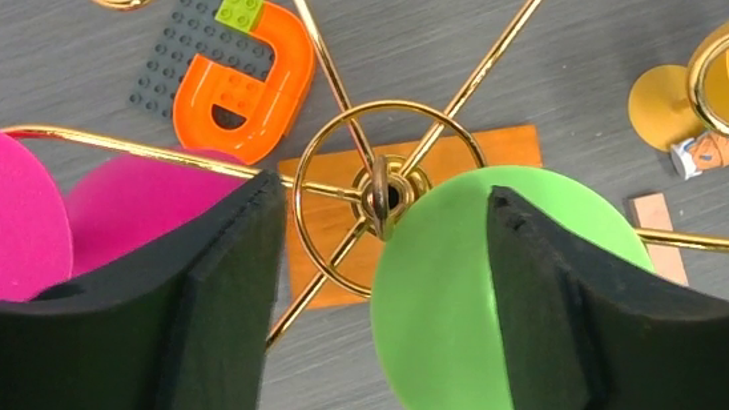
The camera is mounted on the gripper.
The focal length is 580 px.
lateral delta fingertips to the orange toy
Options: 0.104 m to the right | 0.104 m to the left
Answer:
0.104 m to the left
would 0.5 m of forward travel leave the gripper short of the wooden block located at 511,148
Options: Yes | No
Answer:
No
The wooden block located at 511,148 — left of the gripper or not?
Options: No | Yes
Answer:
No
